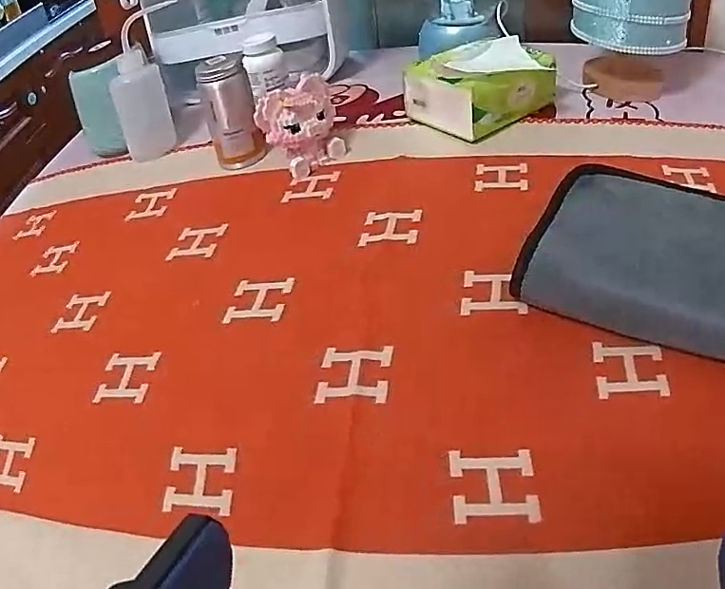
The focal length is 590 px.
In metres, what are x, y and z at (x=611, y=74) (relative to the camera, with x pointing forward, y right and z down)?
(0.605, 0.278, -0.265)

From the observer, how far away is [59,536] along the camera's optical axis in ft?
1.050

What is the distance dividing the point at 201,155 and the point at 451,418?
445 millimetres

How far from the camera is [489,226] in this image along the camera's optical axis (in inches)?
17.96

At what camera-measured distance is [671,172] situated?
1.576ft

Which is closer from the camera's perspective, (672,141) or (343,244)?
(343,244)

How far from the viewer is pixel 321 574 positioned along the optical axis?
278 mm

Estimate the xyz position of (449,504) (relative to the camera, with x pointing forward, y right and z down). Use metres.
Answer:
(0.294, 0.045, 0.111)

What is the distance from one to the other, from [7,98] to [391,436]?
5.531ft

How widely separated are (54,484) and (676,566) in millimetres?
389

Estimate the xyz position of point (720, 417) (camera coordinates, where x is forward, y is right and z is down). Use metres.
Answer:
(0.295, 0.211, 0.071)

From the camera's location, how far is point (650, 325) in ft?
1.108

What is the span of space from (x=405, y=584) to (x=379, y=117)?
0.498 m

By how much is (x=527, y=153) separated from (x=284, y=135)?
9.02 inches

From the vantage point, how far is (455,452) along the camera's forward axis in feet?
1.039

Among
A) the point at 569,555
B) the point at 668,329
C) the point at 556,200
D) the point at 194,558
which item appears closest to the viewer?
the point at 194,558

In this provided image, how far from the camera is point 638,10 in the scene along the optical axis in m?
0.511

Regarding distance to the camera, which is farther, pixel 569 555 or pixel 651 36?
pixel 651 36

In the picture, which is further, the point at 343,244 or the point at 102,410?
the point at 343,244

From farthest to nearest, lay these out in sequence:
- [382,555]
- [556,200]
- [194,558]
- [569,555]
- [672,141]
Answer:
[672,141] → [556,200] → [382,555] → [569,555] → [194,558]

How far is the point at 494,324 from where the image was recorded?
381 mm

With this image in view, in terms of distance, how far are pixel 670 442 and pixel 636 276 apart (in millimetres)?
122

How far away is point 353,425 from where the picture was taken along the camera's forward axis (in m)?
0.343
